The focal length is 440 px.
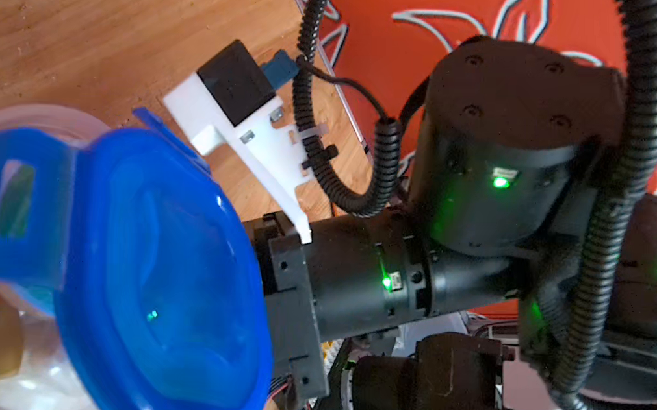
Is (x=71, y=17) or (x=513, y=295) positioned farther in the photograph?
(x=71, y=17)

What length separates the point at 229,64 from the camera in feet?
0.64

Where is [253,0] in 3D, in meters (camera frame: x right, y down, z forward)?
(-0.075, -0.188, 0.421)

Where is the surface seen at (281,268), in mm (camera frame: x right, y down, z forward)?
(-20, 24, 176)

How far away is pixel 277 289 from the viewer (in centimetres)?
17.9

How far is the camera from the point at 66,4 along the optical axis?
0.845 feet

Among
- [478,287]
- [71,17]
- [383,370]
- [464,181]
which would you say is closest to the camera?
[464,181]

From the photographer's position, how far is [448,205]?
17.9 centimetres

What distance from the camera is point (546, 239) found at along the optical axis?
0.595 feet

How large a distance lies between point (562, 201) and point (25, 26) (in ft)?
0.94

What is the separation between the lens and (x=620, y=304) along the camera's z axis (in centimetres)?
17.4

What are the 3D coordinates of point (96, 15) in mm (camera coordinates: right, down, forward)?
(-156, -119, 274)

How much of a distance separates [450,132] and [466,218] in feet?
0.12

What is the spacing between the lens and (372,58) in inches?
23.17

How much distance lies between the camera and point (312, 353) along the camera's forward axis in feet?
0.62

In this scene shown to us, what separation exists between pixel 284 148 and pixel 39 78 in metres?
0.15

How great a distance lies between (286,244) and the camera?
6.95 inches

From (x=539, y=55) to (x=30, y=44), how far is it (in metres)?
0.26

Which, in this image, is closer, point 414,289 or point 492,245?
point 492,245

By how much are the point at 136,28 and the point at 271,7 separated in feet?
0.59

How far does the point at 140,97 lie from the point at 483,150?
0.24 metres

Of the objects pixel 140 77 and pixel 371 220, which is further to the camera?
pixel 140 77

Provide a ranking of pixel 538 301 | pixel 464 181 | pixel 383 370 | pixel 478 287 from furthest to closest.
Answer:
pixel 383 370 > pixel 478 287 > pixel 538 301 > pixel 464 181
